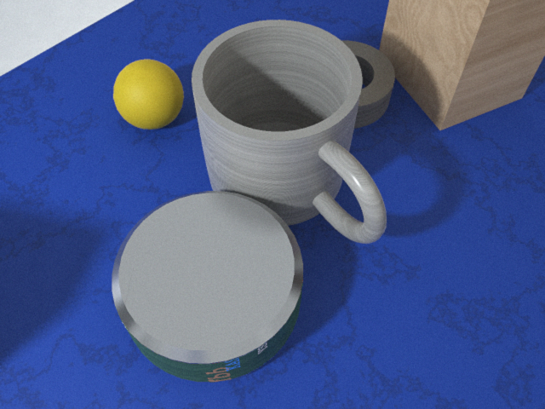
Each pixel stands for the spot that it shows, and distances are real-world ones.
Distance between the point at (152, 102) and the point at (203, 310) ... 12.9 cm
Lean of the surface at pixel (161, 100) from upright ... 28 deg
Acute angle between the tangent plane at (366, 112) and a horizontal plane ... 90 deg
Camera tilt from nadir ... 34 deg
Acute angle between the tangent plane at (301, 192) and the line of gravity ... 1 deg
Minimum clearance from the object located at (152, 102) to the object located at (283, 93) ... 2.5 cm
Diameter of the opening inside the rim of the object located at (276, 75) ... 6.9 cm
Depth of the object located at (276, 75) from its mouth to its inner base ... 6.9 cm
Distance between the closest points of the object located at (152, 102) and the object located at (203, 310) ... 6.3 cm
